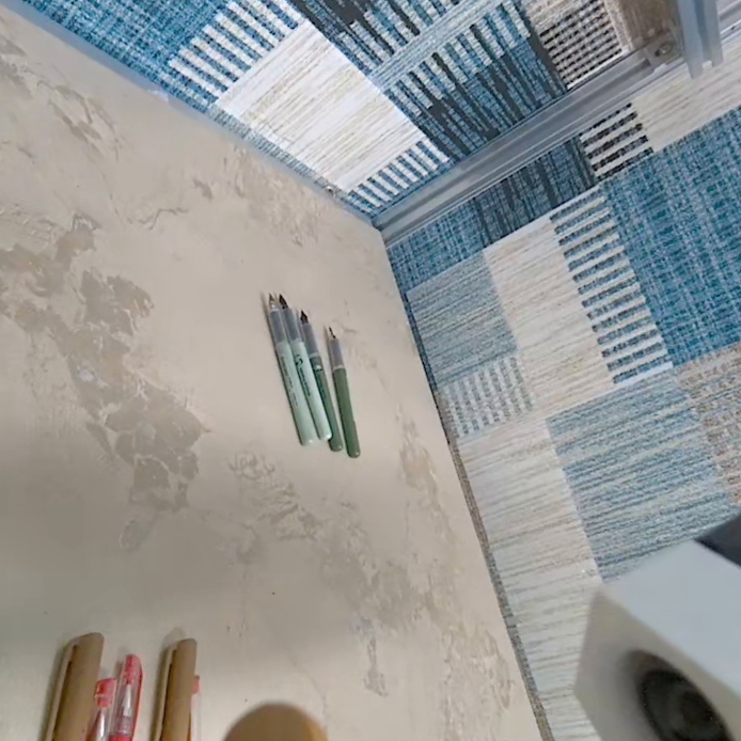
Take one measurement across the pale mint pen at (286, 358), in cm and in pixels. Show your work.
True size ≈ 11.0 cm
Edge pixels: (274, 308), (307, 442)
Apparent size = √((307 − 274)² + (442 − 308)²) = 138 px
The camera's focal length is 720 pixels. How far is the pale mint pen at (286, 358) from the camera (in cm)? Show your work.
Depth = focal length × true size / apparent size = 720 × 11.0 / 138 = 57.4 cm
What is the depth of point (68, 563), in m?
0.355
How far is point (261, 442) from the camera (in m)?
0.530
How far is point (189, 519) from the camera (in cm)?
43.7
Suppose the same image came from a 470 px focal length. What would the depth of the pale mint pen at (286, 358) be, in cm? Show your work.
Depth = focal length × true size / apparent size = 470 × 11.0 / 138 = 37.5 cm
